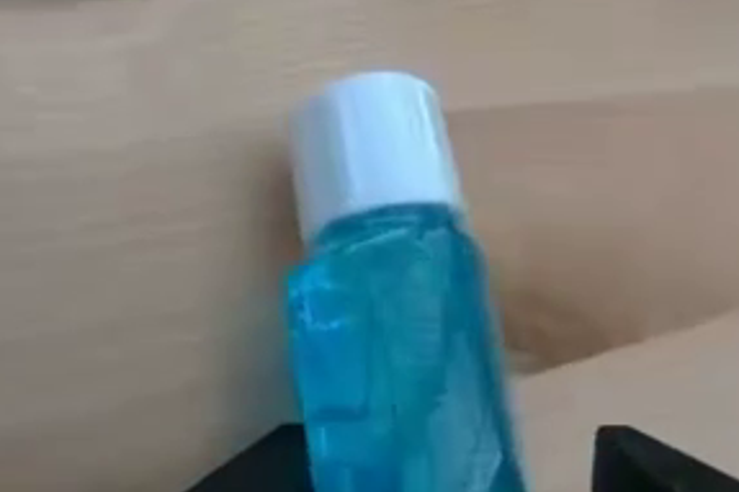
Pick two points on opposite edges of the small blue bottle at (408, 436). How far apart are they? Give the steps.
Actual size ≈ 2.3 cm
Endpoints: (312, 457), (508, 415)
Size in pixels = √((508 − 312)² + (457 − 415)²) = 200 px
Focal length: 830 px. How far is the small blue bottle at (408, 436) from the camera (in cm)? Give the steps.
Depth = focal length × actual size ÷ size in pixels = 830 × 2.3 ÷ 200 = 9.5 cm
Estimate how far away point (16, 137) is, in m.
0.10
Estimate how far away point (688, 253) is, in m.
0.14
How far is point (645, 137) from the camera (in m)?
0.15
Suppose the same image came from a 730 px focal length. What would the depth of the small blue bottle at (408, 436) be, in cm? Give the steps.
Depth = focal length × actual size ÷ size in pixels = 730 × 2.3 ÷ 200 = 8.4 cm
